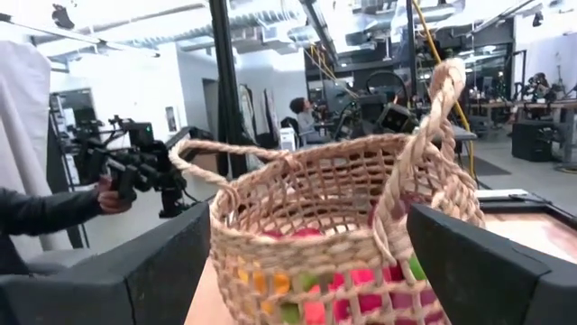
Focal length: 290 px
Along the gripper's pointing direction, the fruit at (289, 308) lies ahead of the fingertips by 7 cm.
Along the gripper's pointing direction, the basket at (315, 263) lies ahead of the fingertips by 6 cm.
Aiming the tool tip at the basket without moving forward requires 1 cm right and 7 cm down.
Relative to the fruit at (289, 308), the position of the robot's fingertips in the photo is higher.
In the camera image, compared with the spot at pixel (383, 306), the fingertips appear higher.
